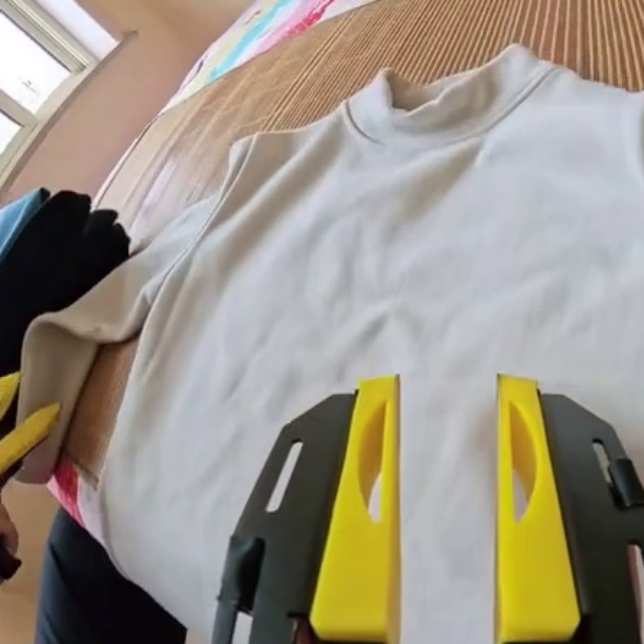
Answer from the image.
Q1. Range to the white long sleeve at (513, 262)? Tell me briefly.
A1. About 0.206 m.

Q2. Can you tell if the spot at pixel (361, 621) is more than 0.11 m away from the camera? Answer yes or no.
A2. no

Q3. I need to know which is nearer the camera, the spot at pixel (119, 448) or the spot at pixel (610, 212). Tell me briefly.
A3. The nearer one is the spot at pixel (610, 212).

